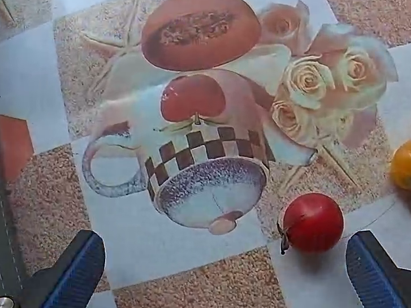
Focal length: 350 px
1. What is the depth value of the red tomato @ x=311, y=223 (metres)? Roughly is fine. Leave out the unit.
0.12
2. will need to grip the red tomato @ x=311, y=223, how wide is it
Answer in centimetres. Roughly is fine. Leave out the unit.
2
